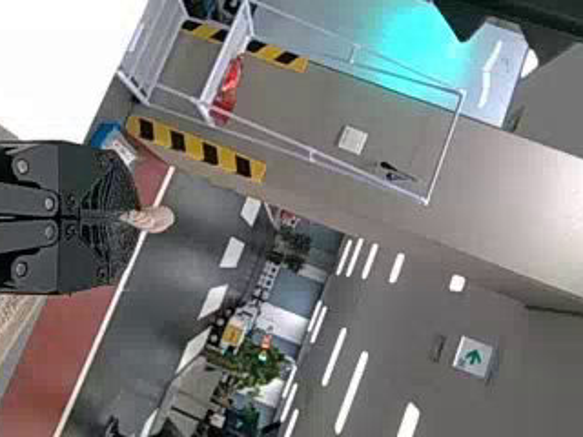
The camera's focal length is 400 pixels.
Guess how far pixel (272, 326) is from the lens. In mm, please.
About 15088 mm.
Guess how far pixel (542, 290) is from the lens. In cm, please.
I'd estimate 208.3 cm.
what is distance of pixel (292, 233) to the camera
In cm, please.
It's roughly 1509.2 cm from the lens.
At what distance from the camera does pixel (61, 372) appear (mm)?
Pixel (61, 372) sits about 2427 mm away.
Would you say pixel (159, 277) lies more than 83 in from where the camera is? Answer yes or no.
Yes.
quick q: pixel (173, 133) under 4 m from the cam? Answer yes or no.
Yes.
